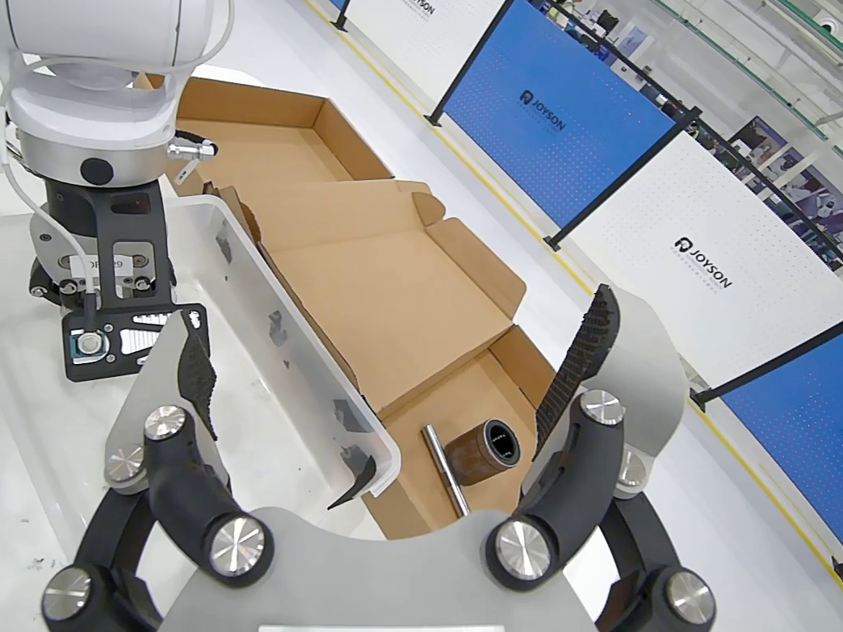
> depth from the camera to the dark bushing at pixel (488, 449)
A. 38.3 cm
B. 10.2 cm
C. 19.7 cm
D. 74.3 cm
A.
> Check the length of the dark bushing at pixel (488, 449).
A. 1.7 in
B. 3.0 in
B.
